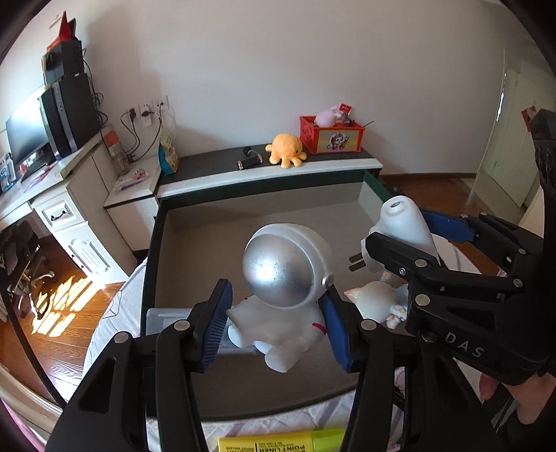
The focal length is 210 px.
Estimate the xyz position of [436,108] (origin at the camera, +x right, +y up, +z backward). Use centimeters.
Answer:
(139.5, 102.0, -119.4)

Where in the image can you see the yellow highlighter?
[281, 443]

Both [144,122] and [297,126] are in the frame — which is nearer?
[144,122]

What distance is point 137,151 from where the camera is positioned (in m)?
0.98

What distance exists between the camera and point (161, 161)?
92.2 cm

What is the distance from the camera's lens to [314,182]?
0.888 ft

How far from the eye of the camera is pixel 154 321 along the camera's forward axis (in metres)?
0.13

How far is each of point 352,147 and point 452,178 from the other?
5.973 ft

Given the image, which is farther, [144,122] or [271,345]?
[144,122]

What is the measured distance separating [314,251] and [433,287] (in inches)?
2.60

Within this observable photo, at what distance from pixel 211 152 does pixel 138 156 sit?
442 mm

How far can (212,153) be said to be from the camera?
111.8cm

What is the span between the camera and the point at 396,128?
129.8 cm

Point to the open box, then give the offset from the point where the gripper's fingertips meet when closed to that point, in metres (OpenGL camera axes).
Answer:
(152, 264), offset (-0.112, 0.002, -0.046)

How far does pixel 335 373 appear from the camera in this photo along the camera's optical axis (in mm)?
149

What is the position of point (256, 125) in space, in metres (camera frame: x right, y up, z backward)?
(-0.090, 0.584, -1.112)

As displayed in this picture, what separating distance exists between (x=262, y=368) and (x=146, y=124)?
47.54 inches

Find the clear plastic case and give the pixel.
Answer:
(163, 318)

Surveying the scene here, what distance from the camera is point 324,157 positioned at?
106.5 centimetres

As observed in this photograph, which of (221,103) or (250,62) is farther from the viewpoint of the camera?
(221,103)
